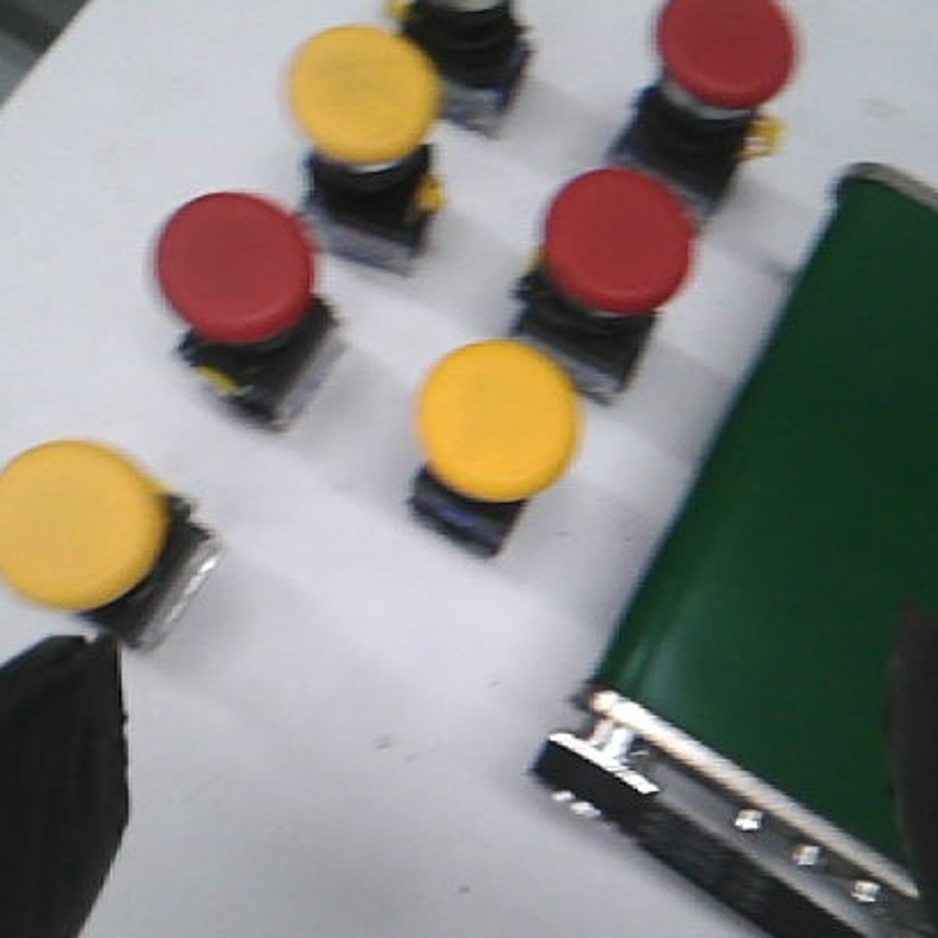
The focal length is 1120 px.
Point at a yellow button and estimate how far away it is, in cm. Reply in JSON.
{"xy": [498, 404], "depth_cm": 25.5}
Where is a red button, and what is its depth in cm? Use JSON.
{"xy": [235, 255], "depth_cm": 26.0}
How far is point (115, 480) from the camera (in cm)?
24.4
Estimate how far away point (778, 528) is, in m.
0.259
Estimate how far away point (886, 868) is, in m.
0.240
